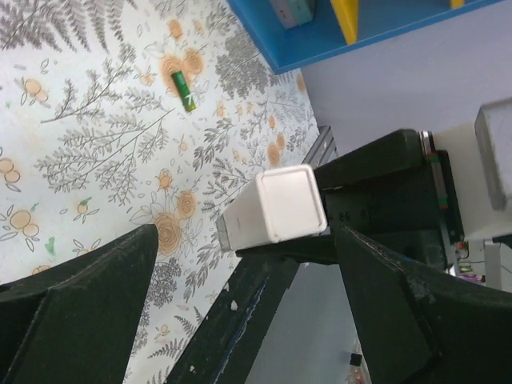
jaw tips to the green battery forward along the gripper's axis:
22.5 cm.
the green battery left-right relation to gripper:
Left.
